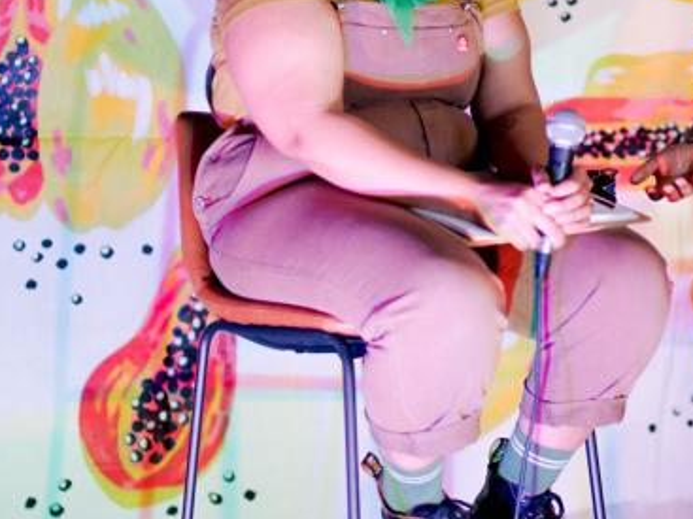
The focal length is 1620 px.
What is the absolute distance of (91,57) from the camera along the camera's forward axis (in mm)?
3552

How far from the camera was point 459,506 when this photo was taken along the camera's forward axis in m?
2.33

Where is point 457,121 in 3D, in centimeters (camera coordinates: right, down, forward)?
(17, -22, 252)

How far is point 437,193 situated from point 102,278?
149cm

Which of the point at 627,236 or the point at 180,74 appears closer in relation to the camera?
the point at 627,236

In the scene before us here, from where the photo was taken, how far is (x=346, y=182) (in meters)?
2.29

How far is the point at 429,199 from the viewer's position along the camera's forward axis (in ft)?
7.86

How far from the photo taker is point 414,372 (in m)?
2.17

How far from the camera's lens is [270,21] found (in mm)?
2336

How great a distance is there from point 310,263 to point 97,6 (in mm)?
1484

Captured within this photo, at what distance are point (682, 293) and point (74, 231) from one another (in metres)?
1.50

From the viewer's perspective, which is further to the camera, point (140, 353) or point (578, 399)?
point (140, 353)

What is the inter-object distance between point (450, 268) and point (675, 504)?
2.04m

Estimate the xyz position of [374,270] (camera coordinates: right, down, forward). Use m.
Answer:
(0.04, 0.02, 2.19)

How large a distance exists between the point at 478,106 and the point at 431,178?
0.44 metres

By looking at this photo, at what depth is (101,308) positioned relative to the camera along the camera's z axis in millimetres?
3603

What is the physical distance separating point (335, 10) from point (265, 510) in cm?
164

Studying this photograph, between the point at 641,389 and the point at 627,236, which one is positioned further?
the point at 641,389

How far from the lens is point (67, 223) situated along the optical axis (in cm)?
356

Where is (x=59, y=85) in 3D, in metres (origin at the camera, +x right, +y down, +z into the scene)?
(-0.62, -0.38, 3.54)

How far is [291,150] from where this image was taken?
232 cm
